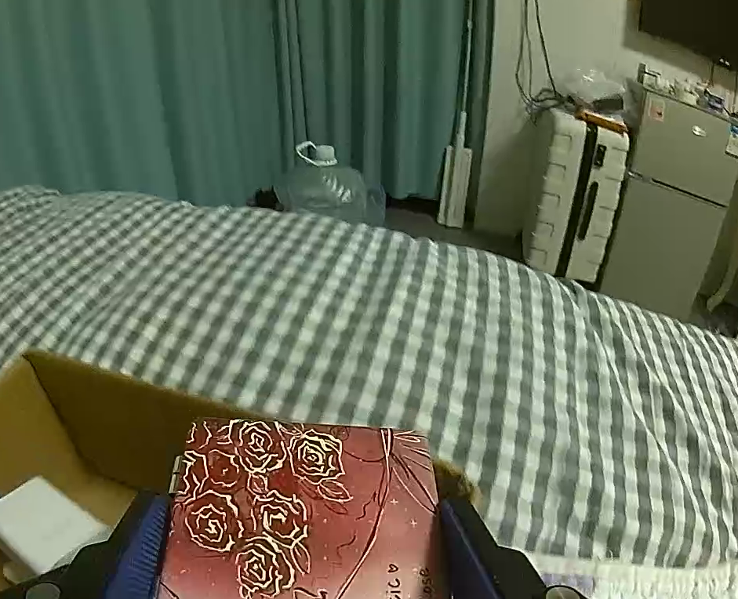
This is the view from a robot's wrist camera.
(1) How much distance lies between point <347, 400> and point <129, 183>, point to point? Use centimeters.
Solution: 130 centimeters.
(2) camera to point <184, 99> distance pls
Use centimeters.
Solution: 146 centimeters.
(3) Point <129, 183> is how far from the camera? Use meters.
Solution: 1.30 meters.
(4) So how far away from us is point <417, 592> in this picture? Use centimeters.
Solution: 9 centimeters.
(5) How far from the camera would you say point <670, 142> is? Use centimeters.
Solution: 130 centimeters.
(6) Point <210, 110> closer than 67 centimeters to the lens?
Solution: No.
